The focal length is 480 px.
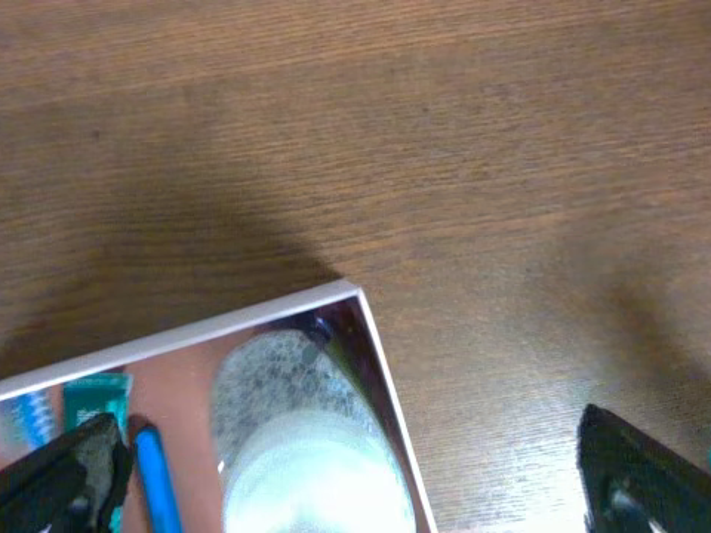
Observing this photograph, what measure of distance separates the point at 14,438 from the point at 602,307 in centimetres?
29.3

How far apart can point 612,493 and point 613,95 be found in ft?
0.742

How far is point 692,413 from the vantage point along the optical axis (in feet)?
0.825

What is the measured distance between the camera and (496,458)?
0.243m

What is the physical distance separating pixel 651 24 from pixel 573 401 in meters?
0.194

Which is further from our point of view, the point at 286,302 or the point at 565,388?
the point at 565,388

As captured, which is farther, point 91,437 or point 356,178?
point 356,178

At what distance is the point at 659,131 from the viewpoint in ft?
0.814

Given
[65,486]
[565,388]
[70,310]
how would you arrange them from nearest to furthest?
[65,486] → [70,310] → [565,388]

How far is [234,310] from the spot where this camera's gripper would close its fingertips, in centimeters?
14.6

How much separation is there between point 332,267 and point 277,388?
116 mm

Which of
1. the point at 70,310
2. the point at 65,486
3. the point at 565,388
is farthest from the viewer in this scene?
the point at 565,388

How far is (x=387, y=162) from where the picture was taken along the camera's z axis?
0.776 ft

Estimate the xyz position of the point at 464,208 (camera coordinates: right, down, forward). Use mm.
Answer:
(53, -29, 240)

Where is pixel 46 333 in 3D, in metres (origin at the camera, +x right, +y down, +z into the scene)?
(-0.149, 0.033, 0.223)

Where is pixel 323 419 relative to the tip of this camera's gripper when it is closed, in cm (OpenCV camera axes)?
(-0.3, 0.2, 1.9)

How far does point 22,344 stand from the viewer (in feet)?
0.729

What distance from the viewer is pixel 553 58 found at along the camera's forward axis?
243mm

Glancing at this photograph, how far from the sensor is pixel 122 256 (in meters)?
0.225

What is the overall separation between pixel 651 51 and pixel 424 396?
0.208 meters

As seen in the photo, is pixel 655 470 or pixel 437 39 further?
pixel 437 39

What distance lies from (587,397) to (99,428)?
9.19 inches

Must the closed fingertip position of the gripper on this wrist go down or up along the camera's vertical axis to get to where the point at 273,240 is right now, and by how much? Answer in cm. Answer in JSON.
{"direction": "up", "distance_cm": 4.7}

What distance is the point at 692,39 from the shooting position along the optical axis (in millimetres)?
249

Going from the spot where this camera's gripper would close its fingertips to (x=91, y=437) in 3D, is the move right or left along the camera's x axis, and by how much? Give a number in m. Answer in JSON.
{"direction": "left", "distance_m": 0.040}

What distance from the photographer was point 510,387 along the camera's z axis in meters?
0.243

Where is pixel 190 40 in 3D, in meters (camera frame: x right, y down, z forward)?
(-0.080, -0.109, 0.227)
